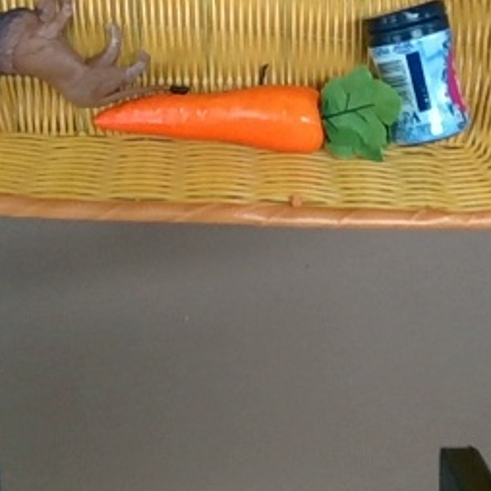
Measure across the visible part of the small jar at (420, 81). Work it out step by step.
Real size: about 7.5 cm
Opposite edges: (401, 11), (436, 139)
Size in pixels = sqrt((436 - 401)^2 + (139 - 11)^2) = 133 px
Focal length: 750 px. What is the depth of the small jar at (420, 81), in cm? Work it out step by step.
Distance from the camera = focal length * real size / size in pixels = 750 * 7.5 / 133 = 42.3 cm
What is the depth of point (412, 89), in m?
0.424
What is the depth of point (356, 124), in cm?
43.7
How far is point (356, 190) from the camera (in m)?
0.445
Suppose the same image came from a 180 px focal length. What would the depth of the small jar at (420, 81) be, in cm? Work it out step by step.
Distance from the camera = focal length * real size / size in pixels = 180 * 7.5 / 133 = 10.2 cm
